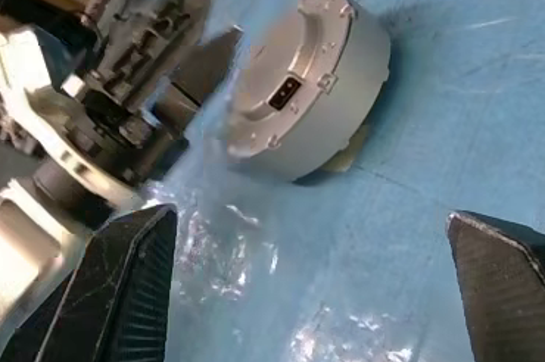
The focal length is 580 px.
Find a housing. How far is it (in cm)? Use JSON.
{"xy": [310, 83], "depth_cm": 25.5}
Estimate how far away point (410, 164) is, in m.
0.251
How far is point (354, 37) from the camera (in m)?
0.250
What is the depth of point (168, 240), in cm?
9.4
